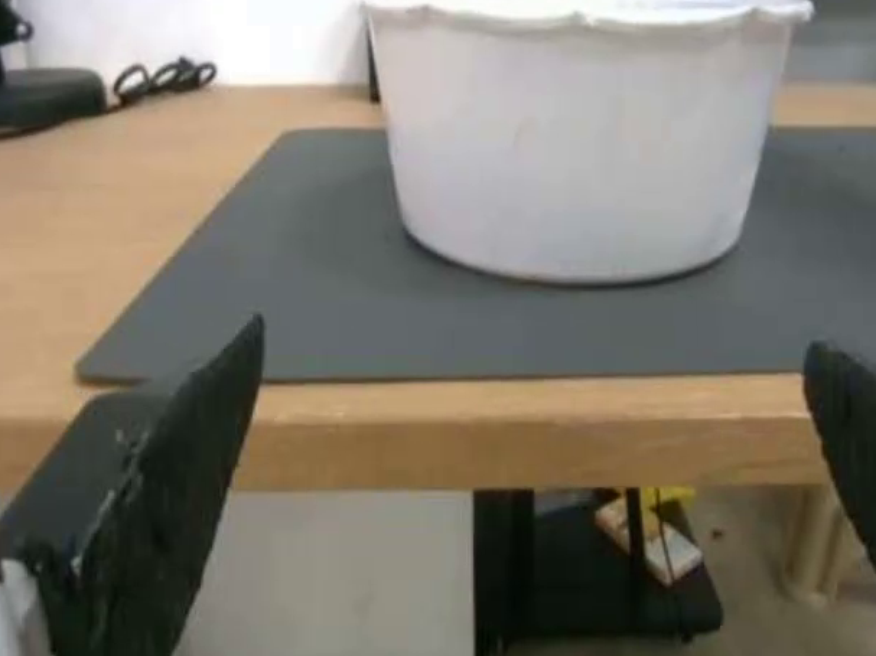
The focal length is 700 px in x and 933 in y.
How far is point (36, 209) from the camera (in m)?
0.46
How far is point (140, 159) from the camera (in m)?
0.57
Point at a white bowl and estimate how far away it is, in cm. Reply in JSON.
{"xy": [576, 127], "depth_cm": 31.0}
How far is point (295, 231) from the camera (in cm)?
42.3
